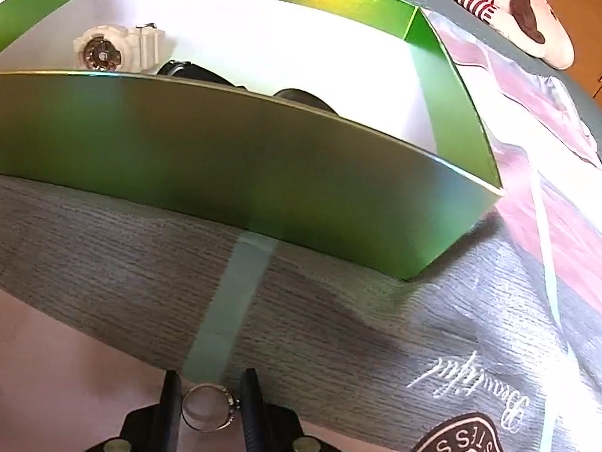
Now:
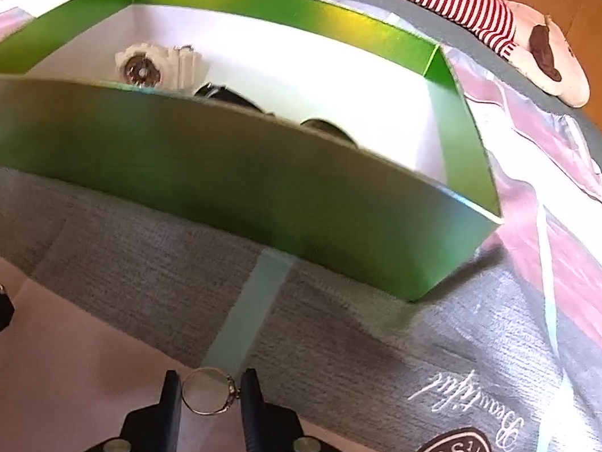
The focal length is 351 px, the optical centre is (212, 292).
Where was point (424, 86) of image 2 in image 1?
[406, 50]
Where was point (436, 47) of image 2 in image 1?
[415, 10]
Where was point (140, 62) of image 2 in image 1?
[99, 45]
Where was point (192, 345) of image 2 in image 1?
[172, 348]
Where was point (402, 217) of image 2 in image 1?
[392, 193]
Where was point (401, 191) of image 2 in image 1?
[389, 165]
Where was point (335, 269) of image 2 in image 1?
[321, 251]
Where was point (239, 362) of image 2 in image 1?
[223, 362]
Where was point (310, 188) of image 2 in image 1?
[287, 166]
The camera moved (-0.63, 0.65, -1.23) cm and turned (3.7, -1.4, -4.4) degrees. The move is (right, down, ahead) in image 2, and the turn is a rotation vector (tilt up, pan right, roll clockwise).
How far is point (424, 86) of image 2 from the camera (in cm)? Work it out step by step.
In image 1: (406, 50)
Lens distortion: too large to triangulate
Depth ≈ 21.0 cm
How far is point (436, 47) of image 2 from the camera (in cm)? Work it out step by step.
In image 1: (415, 10)
Lens distortion: too large to triangulate
Depth ≈ 18.3 cm
